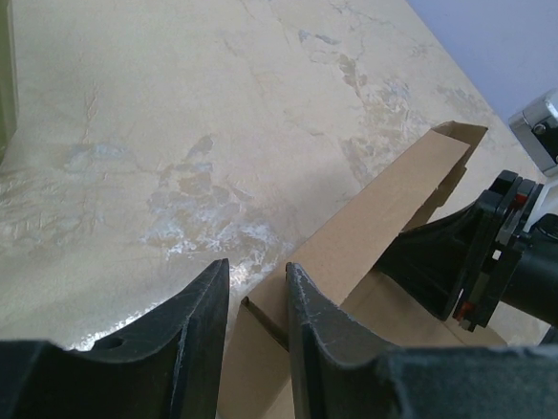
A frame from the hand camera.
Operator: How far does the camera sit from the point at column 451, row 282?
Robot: 26.4 centimetres
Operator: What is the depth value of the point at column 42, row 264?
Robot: 22.6 centimetres
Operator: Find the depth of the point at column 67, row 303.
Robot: 22.2 centimetres
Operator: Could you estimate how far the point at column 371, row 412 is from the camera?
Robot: 3.9 centimetres
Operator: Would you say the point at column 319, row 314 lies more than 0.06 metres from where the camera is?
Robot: yes
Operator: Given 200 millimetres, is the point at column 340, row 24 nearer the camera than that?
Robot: no
